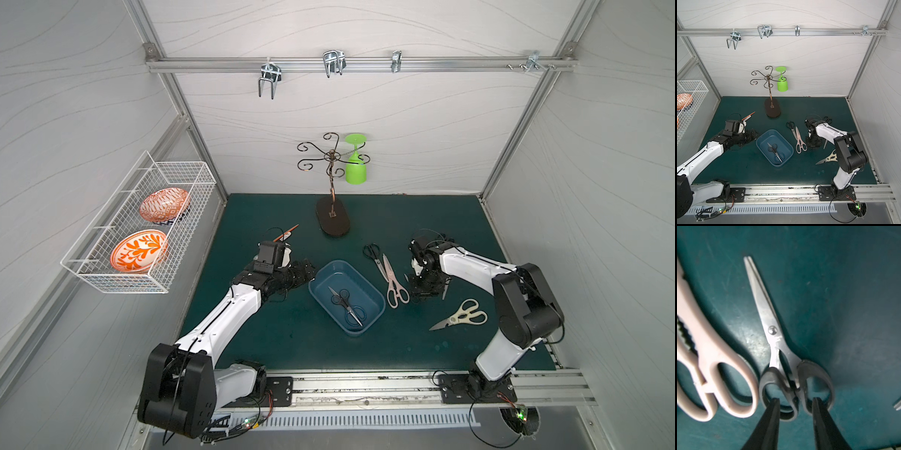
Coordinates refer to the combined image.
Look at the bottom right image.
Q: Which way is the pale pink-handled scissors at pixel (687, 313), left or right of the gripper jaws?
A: left
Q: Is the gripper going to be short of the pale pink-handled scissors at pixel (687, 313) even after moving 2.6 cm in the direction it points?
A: no
